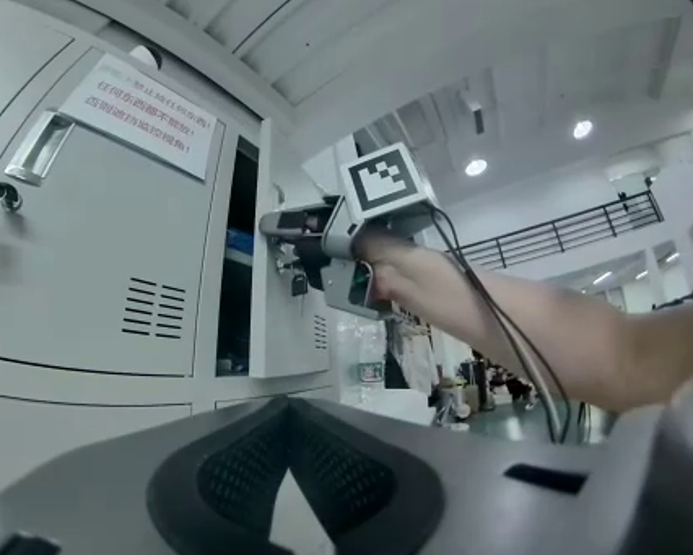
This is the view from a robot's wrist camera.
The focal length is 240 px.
Of the spot at column 440, row 160 and the spot at column 480, row 240, the lower depth value goes to the spot at column 440, row 160.
Of the spot at column 378, row 78 and the spot at column 441, row 194, the lower depth value goes to the spot at column 378, row 78.
Of the spot at column 495, row 209 and the spot at column 83, row 313, the lower depth value goes to the spot at column 83, row 313.
From the lens, the spot at column 93, row 168 is about 17 cm away.
The Euclidean distance from the spot at column 495, row 209 to the spot at column 93, row 168 measures 721 cm.
The direct distance between the spot at column 378, row 78 and the spot at column 83, row 313 works out to 145 cm.
As the crow flies, the spot at column 480, row 240 to the spot at column 440, row 160 is 224 cm.
